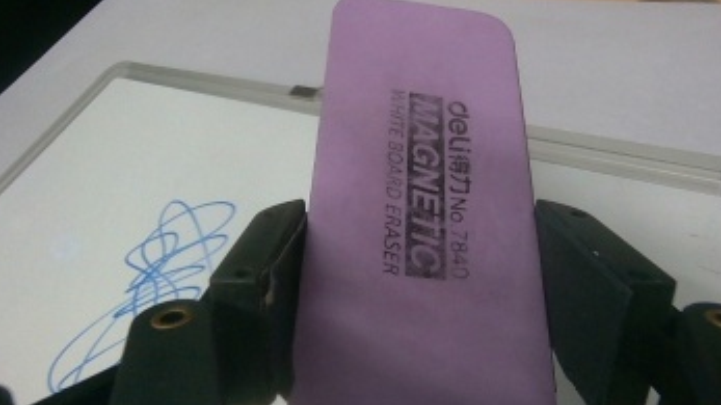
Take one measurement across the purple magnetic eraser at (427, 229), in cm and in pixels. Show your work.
True size ≈ 4.3 cm
Endpoints: (311, 220), (535, 239)
Size in pixels = √((535 - 311)² + (239 - 220)²) = 225 px
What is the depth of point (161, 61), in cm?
37.8
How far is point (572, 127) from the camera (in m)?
0.209
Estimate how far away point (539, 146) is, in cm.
19.9
